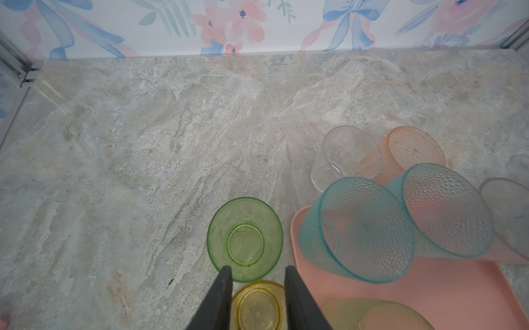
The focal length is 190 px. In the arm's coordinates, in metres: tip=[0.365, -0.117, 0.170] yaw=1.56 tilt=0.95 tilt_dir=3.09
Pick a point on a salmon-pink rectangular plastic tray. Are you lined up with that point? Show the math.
Salmon-pink rectangular plastic tray: pixel (460, 292)
Going straight down, the gripper lands at: (253, 275)
Gap right in the image ≈ 0.271 m
Gap up in the image ≈ -0.022 m
Image right, in the arm's axes = (cos(yaw), sin(yaw)) = (cos(1.56), sin(1.56)) = (0.011, 1.000)
Image up, in the arm's axes = (-sin(yaw), cos(yaw)) = (-1.000, 0.011)
Move = gap right × image right + gap up × image up = 0.271 × (0.011, 1.000) + (-0.022) × (-1.000, 0.011) = (0.025, 0.271) m
Target = tip + move = (0.365, -0.117) + (0.025, 0.271) = (0.390, 0.154) m
Distance to move = √(0.025² + 0.271²) = 0.272 m
Lined up (within 0.02 m)? 0.272 ≥ 0.02, so no
